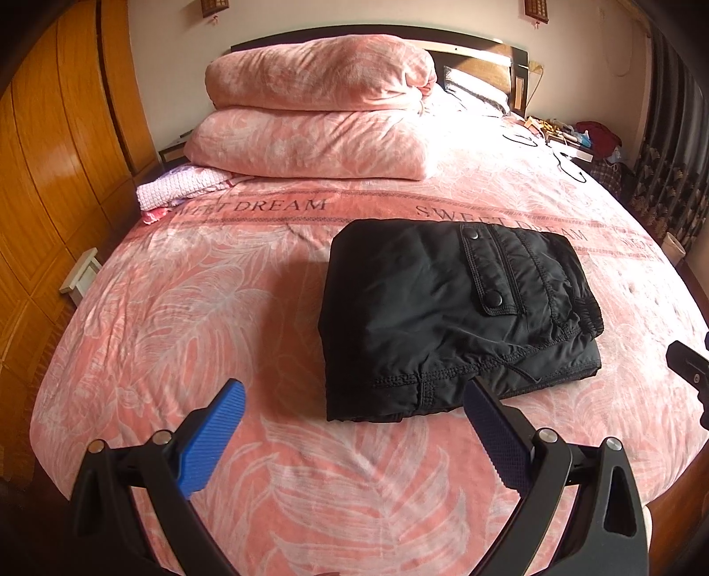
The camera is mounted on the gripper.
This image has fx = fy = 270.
- deeper of the spot at pixel (174, 449) and the spot at pixel (330, 486): the spot at pixel (330, 486)
- the small pale knitted cloth camera range: 22 inches
- the black padded pants at pixel (456, 319) distance from viewpoint: 10 inches
- pink leaf-print bedspread (x, y): (177, 310)
